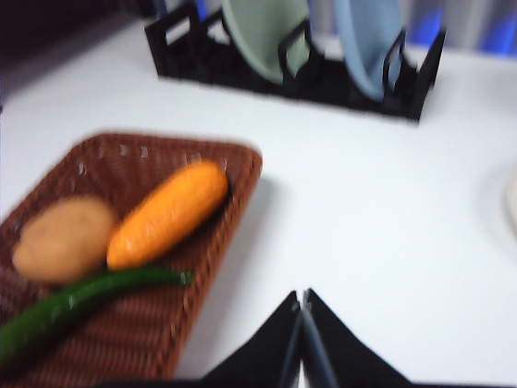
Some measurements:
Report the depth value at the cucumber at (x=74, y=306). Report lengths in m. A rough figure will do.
0.30
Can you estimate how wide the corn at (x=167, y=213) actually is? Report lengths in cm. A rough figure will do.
5
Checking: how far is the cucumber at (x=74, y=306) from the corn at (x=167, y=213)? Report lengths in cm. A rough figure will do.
10
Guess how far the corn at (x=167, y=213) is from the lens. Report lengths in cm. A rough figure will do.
34
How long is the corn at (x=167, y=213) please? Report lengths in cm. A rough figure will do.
13
